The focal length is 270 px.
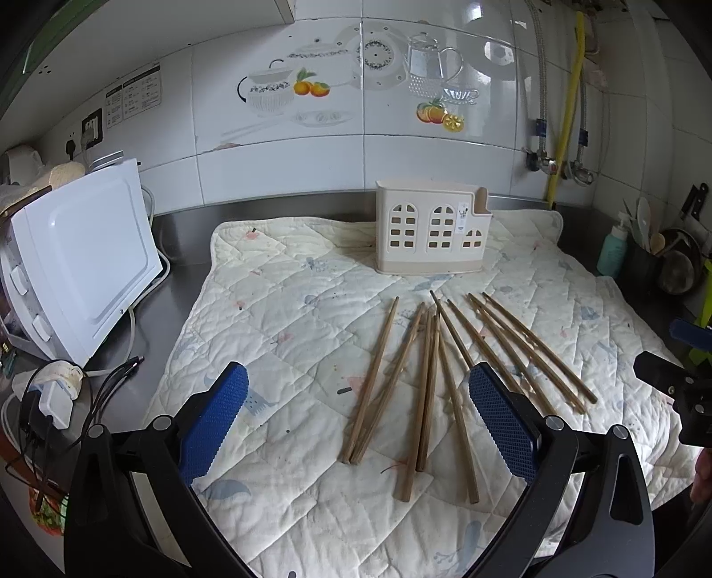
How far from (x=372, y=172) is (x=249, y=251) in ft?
0.918

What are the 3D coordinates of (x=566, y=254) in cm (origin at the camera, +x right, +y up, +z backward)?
(51.0, 8.0, -52.9)

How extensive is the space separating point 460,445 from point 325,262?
369 mm

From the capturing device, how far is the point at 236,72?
35.1cm

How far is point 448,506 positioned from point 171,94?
72.9 cm

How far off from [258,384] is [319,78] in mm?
493

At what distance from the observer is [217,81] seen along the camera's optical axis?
35.3 centimetres

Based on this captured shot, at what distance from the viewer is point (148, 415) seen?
0.666 feet

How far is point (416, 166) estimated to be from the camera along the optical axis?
1.606 ft

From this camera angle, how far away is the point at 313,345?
30.8 cm

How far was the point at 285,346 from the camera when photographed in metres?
0.306

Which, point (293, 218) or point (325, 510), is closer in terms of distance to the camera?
point (325, 510)

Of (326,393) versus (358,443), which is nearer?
(358,443)

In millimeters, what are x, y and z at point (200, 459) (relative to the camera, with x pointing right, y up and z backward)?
(-49, -53, -62)

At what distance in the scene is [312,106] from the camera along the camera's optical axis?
0.412m

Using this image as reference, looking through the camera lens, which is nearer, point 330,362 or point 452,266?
point 330,362

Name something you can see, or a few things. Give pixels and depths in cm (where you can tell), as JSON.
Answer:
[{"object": "quilted cream mat", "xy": [289, 320], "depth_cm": 34.6}, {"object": "plug", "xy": [54, 391]}, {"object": "beige utensil holder", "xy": [430, 231], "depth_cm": 41.1}, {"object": "white appliance", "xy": [85, 262]}]

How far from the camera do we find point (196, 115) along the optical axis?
1.254ft
